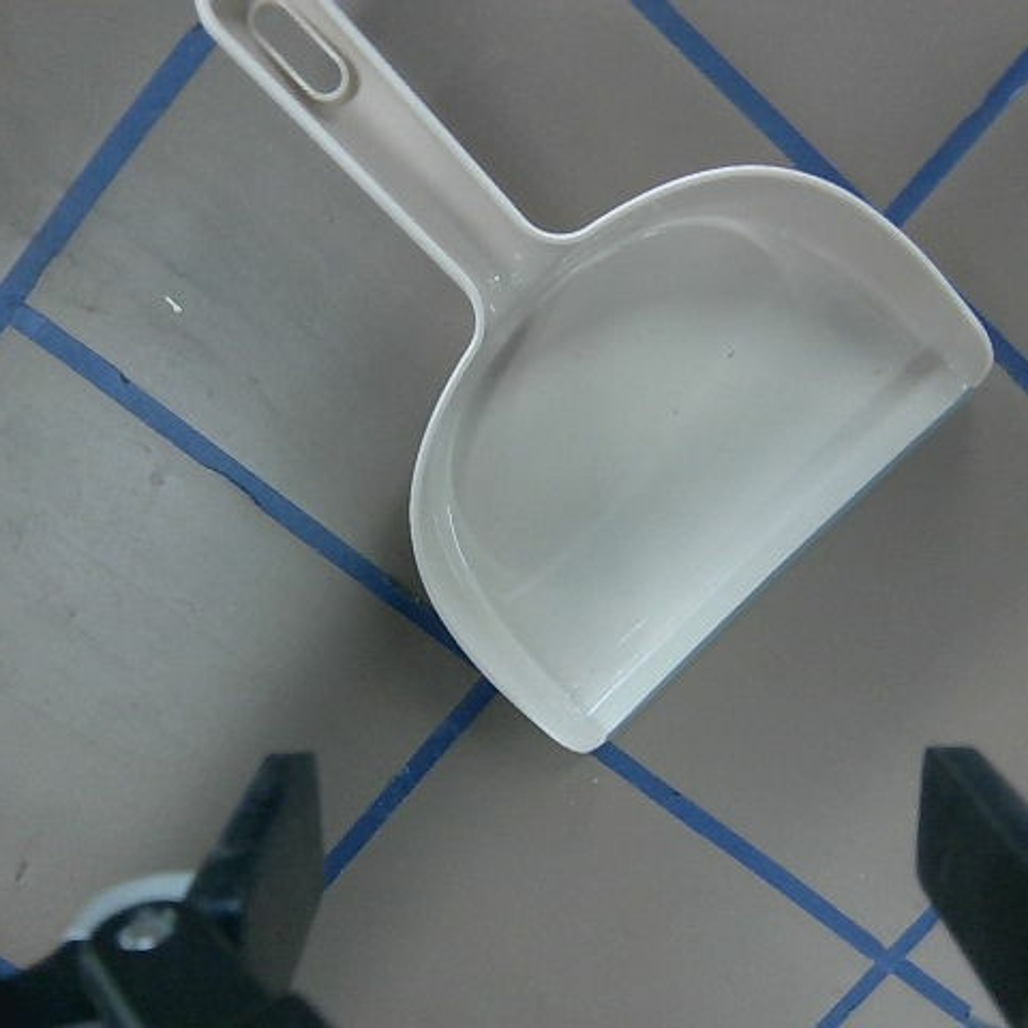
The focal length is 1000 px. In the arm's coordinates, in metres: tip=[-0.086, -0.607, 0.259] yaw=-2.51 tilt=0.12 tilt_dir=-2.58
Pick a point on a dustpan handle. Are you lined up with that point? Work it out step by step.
Dustpan handle: at (365, 116)
Spot straight below the gripper: (512, 476)
Gap right in the image ≈ -0.047 m
Gap up in the image ≈ 0.129 m
Image right, in the arm's axes = (cos(yaw), sin(yaw)) = (cos(-2.51), sin(-2.51)) = (-0.807, -0.590)
Image up, in the arm's axes = (-sin(yaw), cos(yaw)) = (0.590, -0.807)
Move = gap right * image right + gap up * image up = -0.047 * (-0.807, -0.590) + 0.129 * (0.590, -0.807) = (0.114, -0.076) m
Target = tip + move = (-0.086, -0.607) + (0.114, -0.076) = (0.028, -0.683) m
Length of the move = sqrt(0.114^2 + (-0.076)^2) = 0.137 m
Lined up (within 0.02 m)? 0.137 >= 0.02, so no
